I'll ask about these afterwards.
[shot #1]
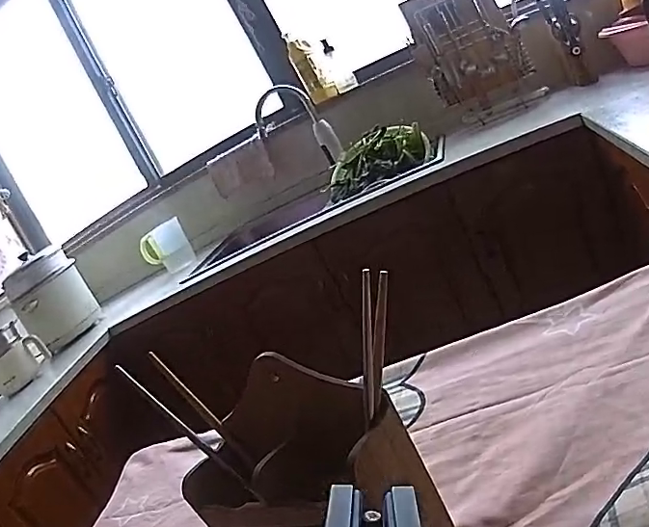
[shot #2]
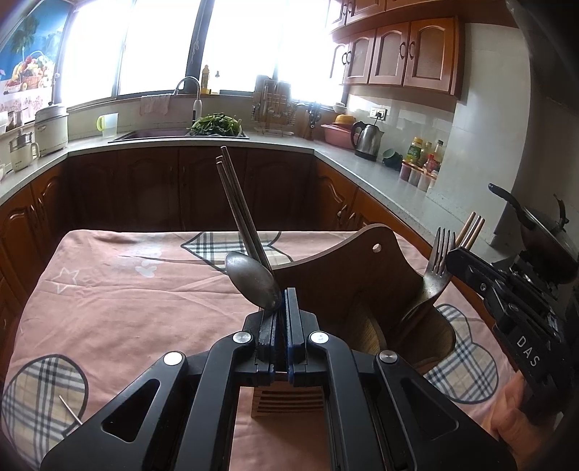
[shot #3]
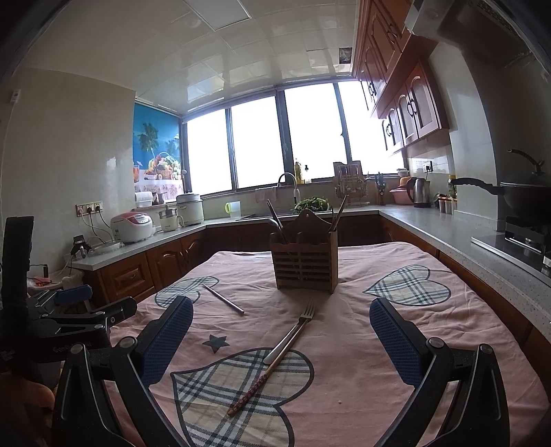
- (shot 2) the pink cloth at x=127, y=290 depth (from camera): 26 cm
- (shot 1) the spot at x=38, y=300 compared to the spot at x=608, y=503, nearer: the spot at x=608, y=503
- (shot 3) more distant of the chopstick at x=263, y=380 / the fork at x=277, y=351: the fork
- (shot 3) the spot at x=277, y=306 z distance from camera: 40 cm
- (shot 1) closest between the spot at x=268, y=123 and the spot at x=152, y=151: the spot at x=268, y=123
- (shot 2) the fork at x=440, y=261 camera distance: 15 cm
